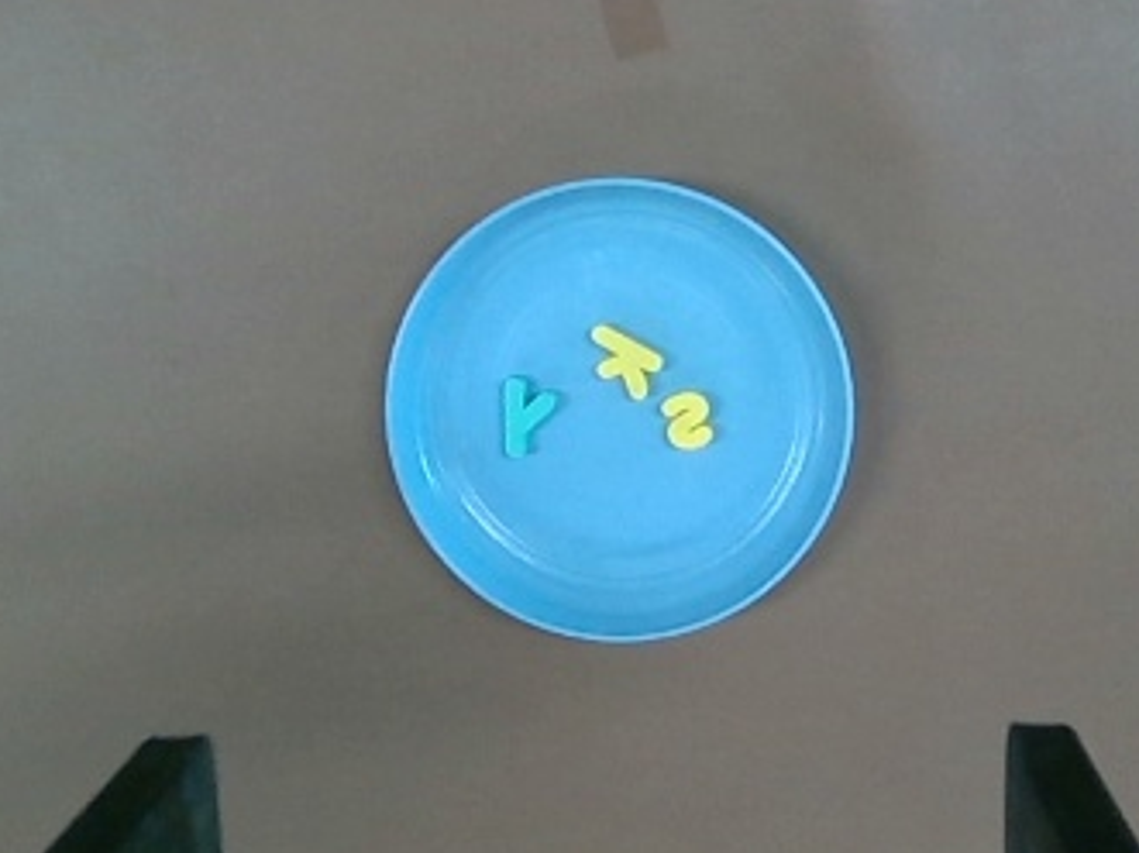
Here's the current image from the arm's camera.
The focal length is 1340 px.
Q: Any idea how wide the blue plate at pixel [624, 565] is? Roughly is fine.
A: About 20cm
